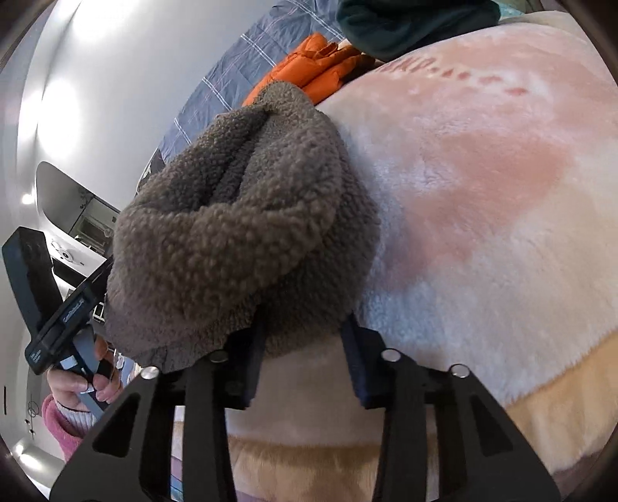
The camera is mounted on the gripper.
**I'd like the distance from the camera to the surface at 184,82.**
Close to 897 mm.

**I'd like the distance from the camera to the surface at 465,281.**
Close to 75 mm.

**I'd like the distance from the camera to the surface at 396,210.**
Close to 117 mm.

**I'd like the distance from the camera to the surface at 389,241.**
Close to 112 mm.

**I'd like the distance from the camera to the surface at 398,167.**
Close to 128 mm.

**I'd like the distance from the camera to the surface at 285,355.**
Close to 122 mm.

